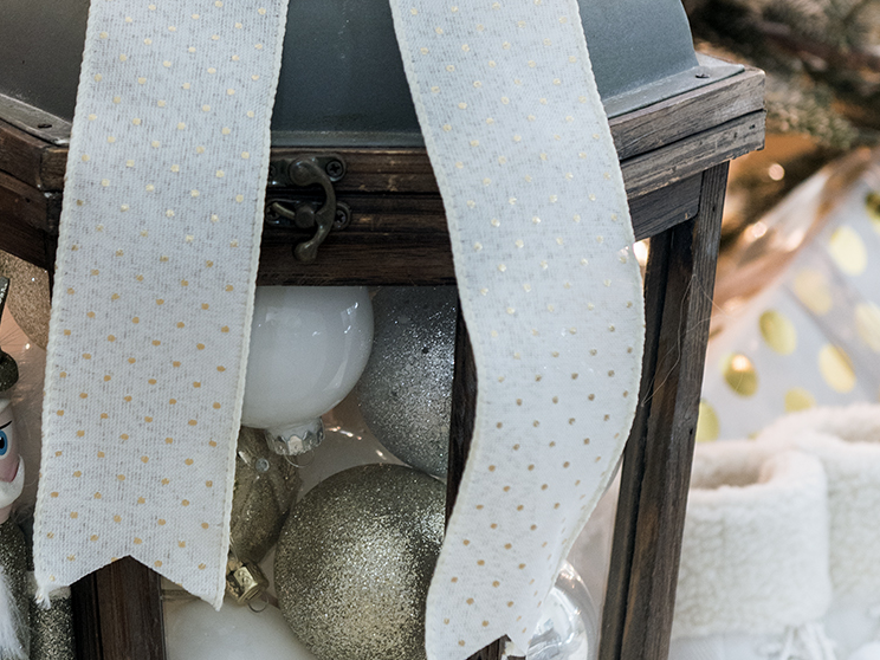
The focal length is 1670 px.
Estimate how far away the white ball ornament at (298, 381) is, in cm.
70.2
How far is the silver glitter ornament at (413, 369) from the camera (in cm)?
72.0
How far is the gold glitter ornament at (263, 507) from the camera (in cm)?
75.0
